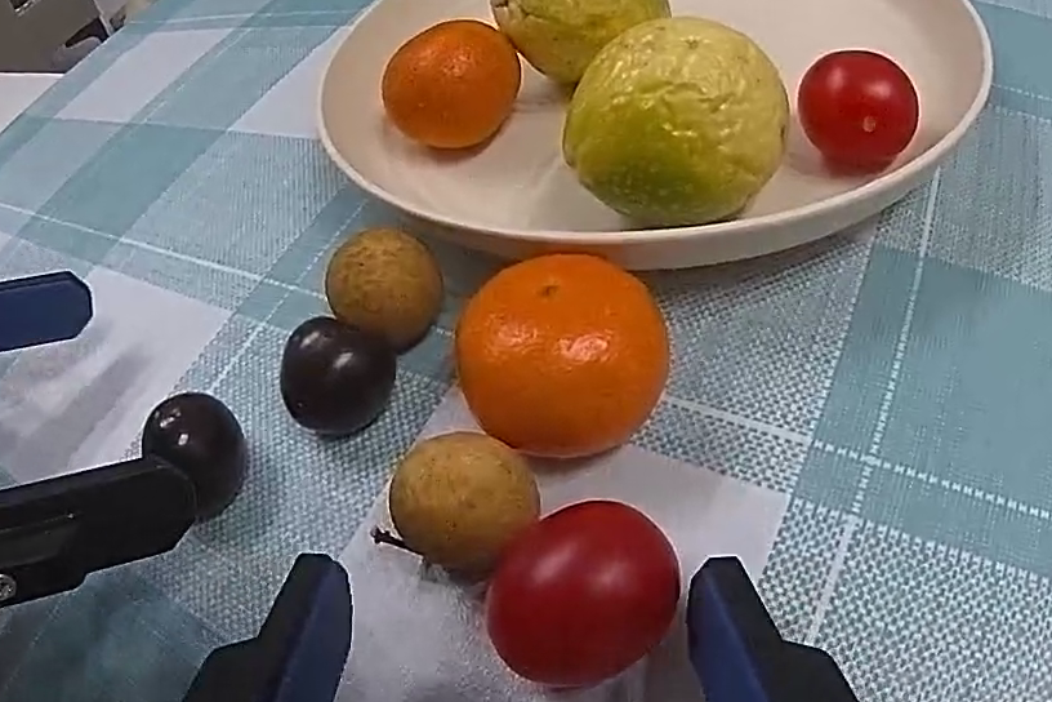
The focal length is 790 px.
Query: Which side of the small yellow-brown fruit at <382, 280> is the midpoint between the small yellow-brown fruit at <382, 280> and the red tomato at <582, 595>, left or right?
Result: right
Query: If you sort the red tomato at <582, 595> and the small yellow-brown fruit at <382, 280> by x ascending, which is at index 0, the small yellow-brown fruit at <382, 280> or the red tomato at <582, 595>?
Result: the small yellow-brown fruit
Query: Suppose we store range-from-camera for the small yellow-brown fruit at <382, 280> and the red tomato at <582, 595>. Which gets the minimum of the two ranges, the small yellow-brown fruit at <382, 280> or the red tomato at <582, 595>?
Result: the red tomato
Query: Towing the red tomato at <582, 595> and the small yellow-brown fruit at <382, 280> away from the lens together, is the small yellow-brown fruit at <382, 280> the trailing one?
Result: no
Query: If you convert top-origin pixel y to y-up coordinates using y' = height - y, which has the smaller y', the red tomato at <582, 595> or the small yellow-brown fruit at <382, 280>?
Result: the red tomato
